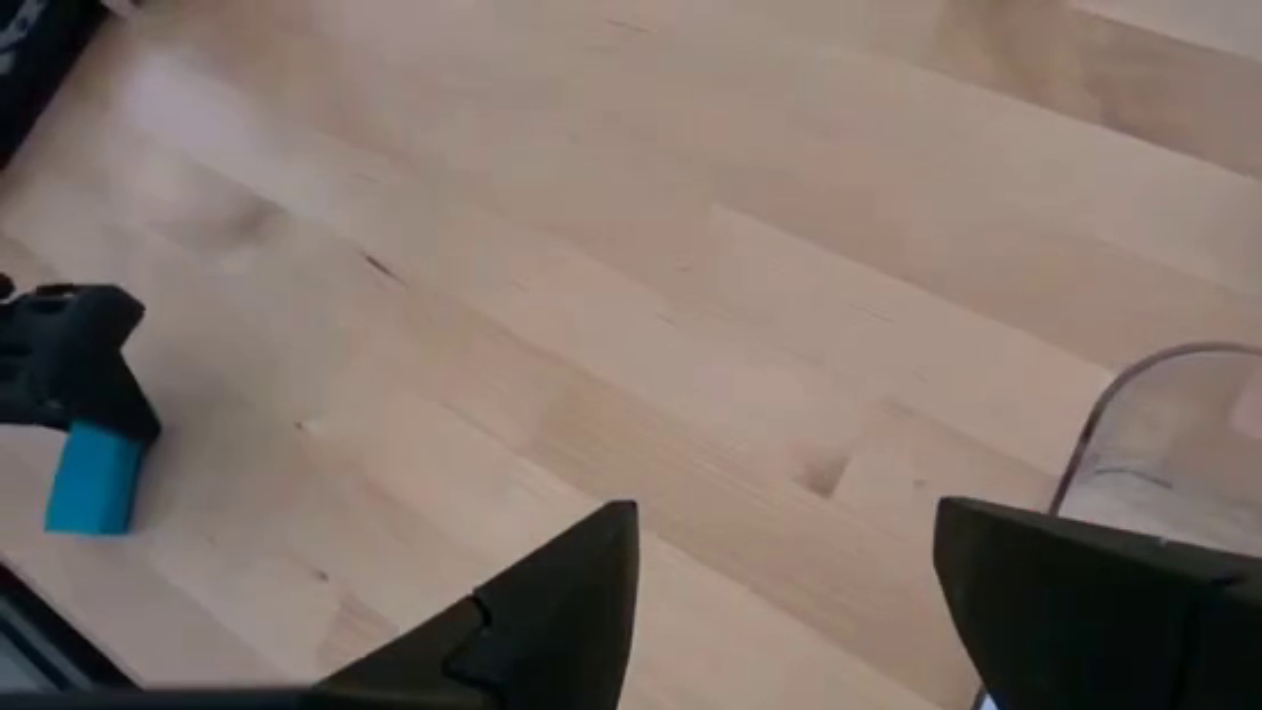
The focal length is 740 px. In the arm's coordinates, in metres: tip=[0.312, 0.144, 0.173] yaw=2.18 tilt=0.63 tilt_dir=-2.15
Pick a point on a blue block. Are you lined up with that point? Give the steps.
Blue block: pixel (94, 487)
Where the gripper would land if lowered vertically: (886, 558)
Gap right in the image ≈ -0.380 m
Gap up in the image ≈ 0.035 m
Image right, in the arm's axes = (cos(yaw), sin(yaw)) = (cos(2.18), sin(2.18)) = (-0.572, 0.820)
Image up, in the arm's axes = (-sin(yaw), cos(yaw)) = (-0.820, -0.572)
Move = gap right × image right + gap up × image up = -0.380 × (-0.572, 0.820) + 0.035 × (-0.820, -0.572) = (0.189, -0.332) m
Target = tip + move = (0.312, 0.144) + (0.189, -0.332) = (0.501, -0.188) m
Length of the move = √(0.189² + (-0.332)²) = 0.382 m
Lined up (within 0.02 m)? 0.382 ≥ 0.02, so no
